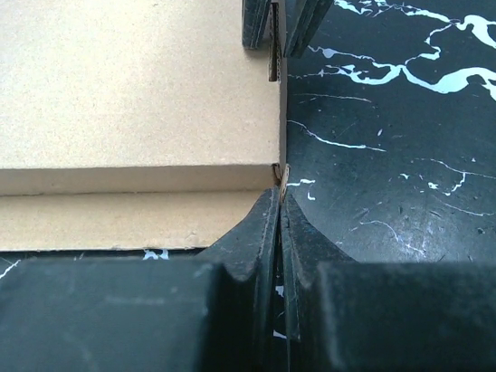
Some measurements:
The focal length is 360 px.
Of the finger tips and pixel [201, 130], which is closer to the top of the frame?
pixel [201, 130]
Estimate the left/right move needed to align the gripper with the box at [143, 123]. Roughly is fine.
left: 57 mm
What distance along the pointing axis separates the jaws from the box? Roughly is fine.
roughly 25 mm
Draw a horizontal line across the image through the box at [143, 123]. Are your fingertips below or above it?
below
